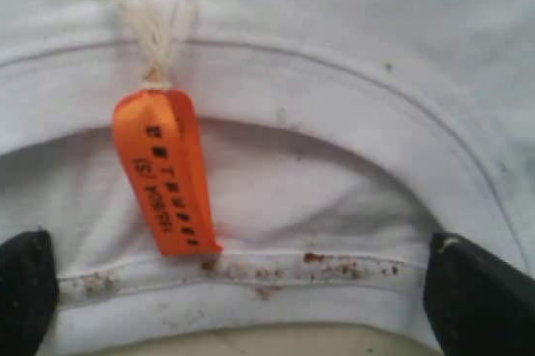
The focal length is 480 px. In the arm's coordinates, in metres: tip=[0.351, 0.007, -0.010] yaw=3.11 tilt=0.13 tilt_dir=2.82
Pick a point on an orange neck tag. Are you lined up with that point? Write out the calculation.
Orange neck tag: pixel (166, 170)
Going straight down, the gripper lands at: (238, 240)
Gap right in the picture: about -0.017 m
Gap up in the picture: about 0.029 m
Picture right, in the arm's axes = (cos(yaw), sin(yaw)) = (cos(3.11), sin(3.11)) = (-1.000, 0.032)
Picture up, in the arm's axes = (-sin(yaw), cos(yaw)) = (-0.032, -1.000)
Move = gap right * picture right + gap up * picture up = -0.017 * (-1.000, 0.032) + 0.029 * (-0.032, -1.000) = (0.016, -0.030) m
New position = tip + move = (0.351, 0.007) + (0.016, -0.030) = (0.367, -0.023) m
Length of the move = sqrt(0.016^2 + (-0.030)^2) = 0.034 m
Lined up (within 0.02 m)? 0.034 >= 0.02, so no
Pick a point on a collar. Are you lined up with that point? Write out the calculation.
Collar: pixel (318, 270)
Going straight down, the gripper lands at: (238, 240)
Gap right in the picture: about 0.023 m
Gap up in the picture: about -0.013 m
Picture right, in the arm's axes = (cos(yaw), sin(yaw)) = (cos(3.11), sin(3.11)) = (-1.000, 0.032)
Picture up, in the arm's axes = (-sin(yaw), cos(yaw)) = (-0.032, -1.000)
Move = gap right * picture right + gap up * picture up = 0.023 * (-1.000, 0.032) + (-0.013) * (-0.032, -1.000) = (-0.023, 0.014) m
New position = tip + move = (0.351, 0.007) + (-0.023, 0.014) = (0.328, 0.021) m
Length of the move = sqrt((-0.023)^2 + 0.014^2) = 0.027 m
Lined up (within 0.02 m)? 0.027 >= 0.02, so no
